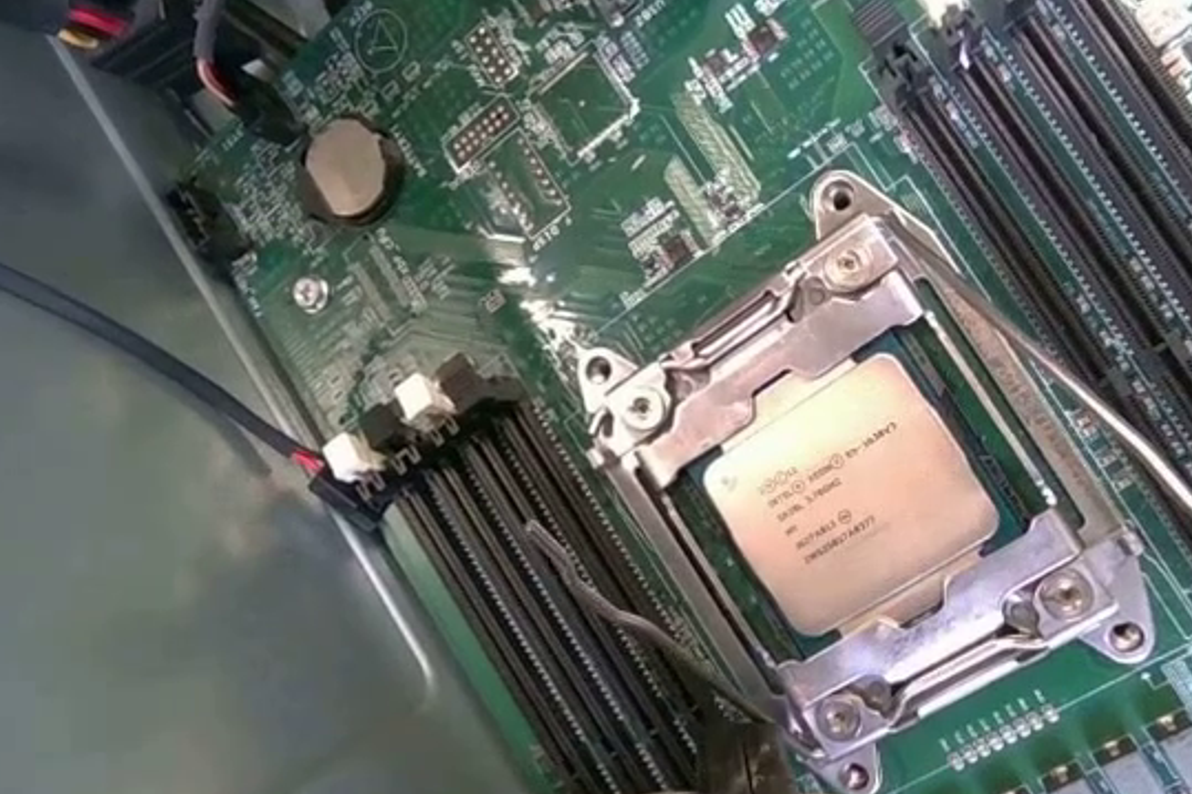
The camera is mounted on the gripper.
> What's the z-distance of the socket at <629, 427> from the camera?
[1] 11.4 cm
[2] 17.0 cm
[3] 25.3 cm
2
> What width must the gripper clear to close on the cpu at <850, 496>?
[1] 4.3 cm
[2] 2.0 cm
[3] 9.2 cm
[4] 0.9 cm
1
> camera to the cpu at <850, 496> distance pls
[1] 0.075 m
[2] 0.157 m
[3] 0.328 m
2
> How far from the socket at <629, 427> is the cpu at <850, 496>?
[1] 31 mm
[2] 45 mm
2
